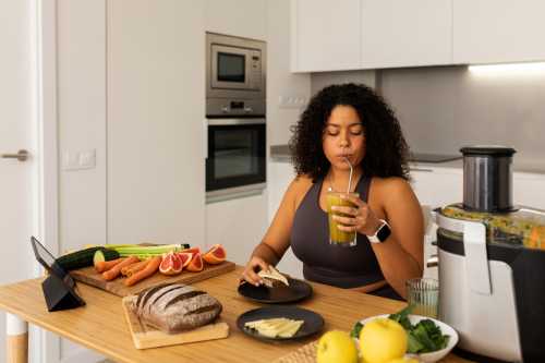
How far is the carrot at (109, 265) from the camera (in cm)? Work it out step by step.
Opposite edges: (96, 271), (124, 258)
Physical span ≈ 9.0 cm
Apparent span = √((124 - 96)² + (271 - 258)²) = 31 px
Focal length ≈ 640 px
Depth = focal length · physical span / apparent span = 640 · 9.0 / 31 = 185.8 cm
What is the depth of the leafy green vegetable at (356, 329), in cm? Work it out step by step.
Opposite edges: (360, 321), (353, 337)
Physical span ≈ 3.3 cm
Apparent span = √((360 - 353)² + (337 - 321)²) = 17 px
Depth = focal length · physical span / apparent span = 640 · 3.3 / 17 = 124.2 cm
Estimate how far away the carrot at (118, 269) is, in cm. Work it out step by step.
Opposite edges: (103, 279), (136, 257)
Physical span ≈ 11.1 cm
Apparent span = √((136 - 103)² + (279 - 257)²) = 40 px
Depth = focal length · physical span / apparent span = 640 · 11.1 / 40 = 177.6 cm
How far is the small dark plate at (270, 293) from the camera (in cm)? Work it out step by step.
Opposite edges: (239, 294), (312, 287)
Physical span ≈ 19.2 cm
Apparent span = √((312 - 239)² + (294 - 287)²) = 73 px
Depth = focal length · physical span / apparent span = 640 · 19.2 / 73 = 168.3 cm
